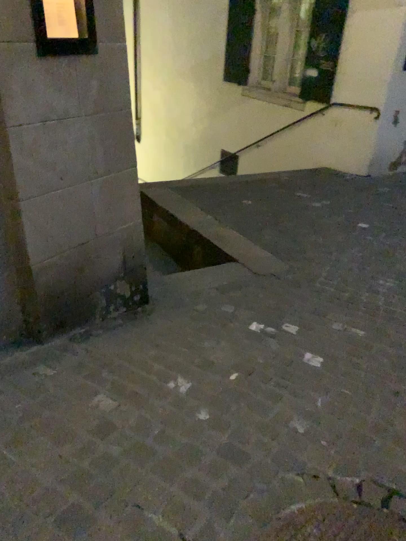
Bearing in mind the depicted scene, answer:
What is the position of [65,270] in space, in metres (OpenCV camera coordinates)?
(-0.67, 0.03, 2.22)

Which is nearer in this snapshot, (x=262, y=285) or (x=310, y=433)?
(x=310, y=433)

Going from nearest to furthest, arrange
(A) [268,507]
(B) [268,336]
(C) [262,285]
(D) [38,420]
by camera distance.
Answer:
(A) [268,507] → (D) [38,420] → (B) [268,336] → (C) [262,285]

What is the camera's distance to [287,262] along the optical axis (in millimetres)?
3549

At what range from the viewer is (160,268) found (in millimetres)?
4324

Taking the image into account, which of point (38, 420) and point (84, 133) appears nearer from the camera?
point (38, 420)

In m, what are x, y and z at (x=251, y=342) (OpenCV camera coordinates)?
(0.27, 0.43, 2.51)

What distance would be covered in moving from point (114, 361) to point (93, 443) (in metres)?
0.55

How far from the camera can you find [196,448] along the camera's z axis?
5.64ft

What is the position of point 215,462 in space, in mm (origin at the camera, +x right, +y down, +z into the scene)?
(50, 730, 1664)

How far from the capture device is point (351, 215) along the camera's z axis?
15.2ft

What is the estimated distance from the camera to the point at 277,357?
94.2 inches

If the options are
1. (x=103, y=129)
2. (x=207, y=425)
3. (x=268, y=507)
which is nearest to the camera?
(x=268, y=507)

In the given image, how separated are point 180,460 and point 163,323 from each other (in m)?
1.07

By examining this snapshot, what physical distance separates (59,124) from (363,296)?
223 cm

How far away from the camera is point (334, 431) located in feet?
6.26

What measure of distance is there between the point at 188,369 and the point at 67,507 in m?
0.90

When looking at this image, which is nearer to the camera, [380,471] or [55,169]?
[380,471]

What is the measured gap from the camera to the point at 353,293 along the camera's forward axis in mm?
3117

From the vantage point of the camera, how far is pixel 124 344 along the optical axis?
2.34 m

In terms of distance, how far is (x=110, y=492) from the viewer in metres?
1.48

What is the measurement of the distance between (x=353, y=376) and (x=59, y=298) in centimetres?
153

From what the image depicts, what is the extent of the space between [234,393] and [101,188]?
1.21 meters
